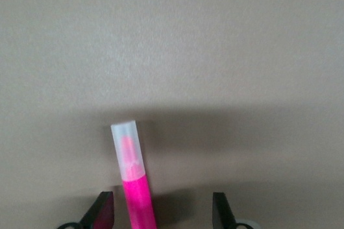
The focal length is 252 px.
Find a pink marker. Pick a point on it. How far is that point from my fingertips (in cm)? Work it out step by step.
Where the fingertips would meet: pixel (162, 204), depth ~ 16.4 cm
Pink marker: pixel (136, 211), depth ~ 15.5 cm
Ahead = object depth - fingertip depth = 15.5 - 16.4 = -0.9 cm
Right of the fingertips ~ -1.6 cm
Down from the fingertips ~ 0.1 cm
Total distance = sqrt(ahead**2 + right**2 + down**2) = sqrt((-0.9)**2 + (-1.6)**2 + 0.1**2) = 1.8 cm
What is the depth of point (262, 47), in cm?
16.1
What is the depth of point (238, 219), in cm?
16.9
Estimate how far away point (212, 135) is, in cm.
16.4
